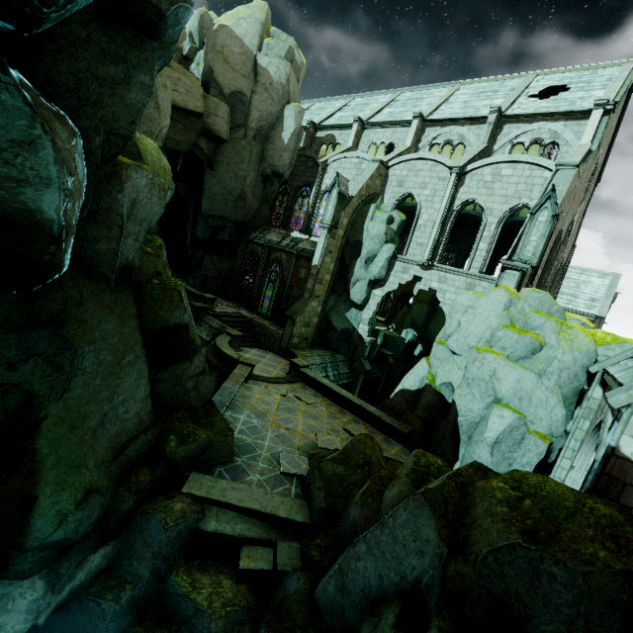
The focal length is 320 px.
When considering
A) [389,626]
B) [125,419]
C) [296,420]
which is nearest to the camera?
[389,626]

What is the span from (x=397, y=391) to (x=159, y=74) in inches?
669

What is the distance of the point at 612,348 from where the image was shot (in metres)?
11.3

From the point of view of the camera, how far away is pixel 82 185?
5.60 metres

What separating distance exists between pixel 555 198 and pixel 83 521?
19.2 meters

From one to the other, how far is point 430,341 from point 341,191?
22921 millimetres

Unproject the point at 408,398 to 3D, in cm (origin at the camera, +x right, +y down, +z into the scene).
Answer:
(478, 421, 1634)

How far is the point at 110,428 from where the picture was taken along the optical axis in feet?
25.1

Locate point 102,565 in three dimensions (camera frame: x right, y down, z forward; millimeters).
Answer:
(-4828, 5609, 7137)

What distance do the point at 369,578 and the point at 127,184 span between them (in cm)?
966

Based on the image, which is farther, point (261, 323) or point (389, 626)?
point (261, 323)

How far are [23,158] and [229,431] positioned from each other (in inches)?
349

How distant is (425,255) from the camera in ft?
70.2

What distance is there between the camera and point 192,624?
690cm

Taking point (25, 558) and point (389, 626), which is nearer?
point (389, 626)

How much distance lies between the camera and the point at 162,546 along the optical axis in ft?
24.0

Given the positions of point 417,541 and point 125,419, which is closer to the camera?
point 417,541

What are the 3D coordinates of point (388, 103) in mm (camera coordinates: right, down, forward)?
(7052, -20961, 31125)

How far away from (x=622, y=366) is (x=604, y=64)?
2617 centimetres

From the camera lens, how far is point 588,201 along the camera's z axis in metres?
27.5

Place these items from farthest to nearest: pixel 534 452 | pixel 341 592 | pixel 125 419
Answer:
pixel 534 452 > pixel 125 419 > pixel 341 592

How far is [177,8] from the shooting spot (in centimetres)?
548

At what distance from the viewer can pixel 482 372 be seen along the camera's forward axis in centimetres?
1266
